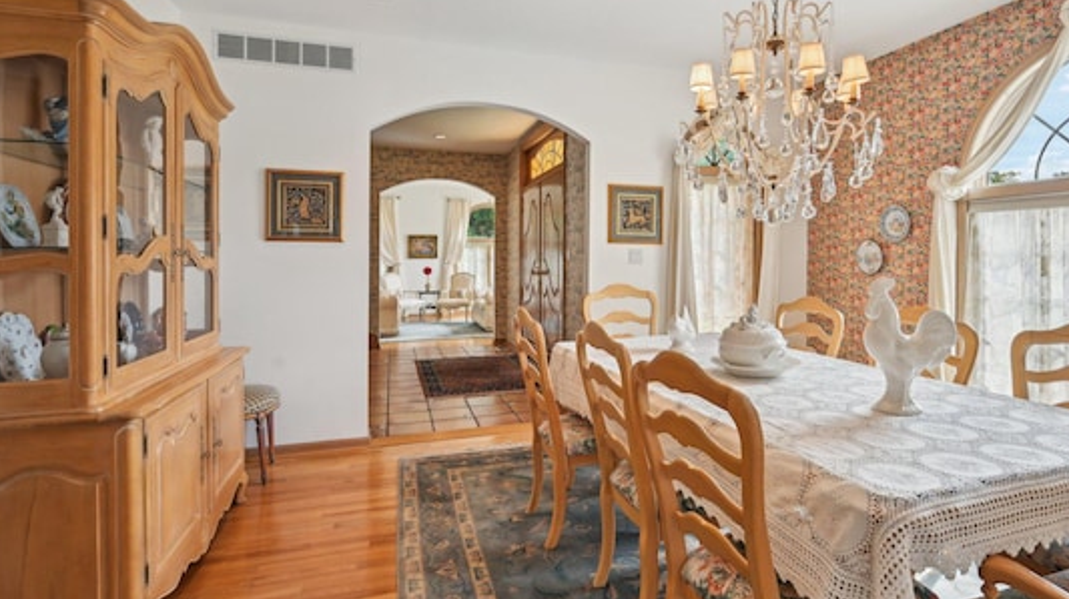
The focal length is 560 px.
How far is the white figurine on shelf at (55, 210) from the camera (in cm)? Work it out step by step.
Edge pixels: (56, 184), (56, 247)
Real span ~ 19.0 cm
Span in pixels = 247 - 184 = 63 px
Depth = focal length * real span / span in pixels = 560 * 19.0 / 63 = 168.9 cm
